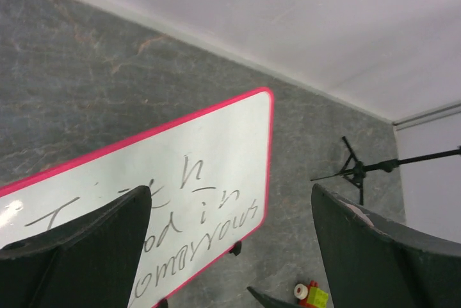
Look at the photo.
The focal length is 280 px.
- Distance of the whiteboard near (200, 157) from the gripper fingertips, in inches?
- 8.0 inches
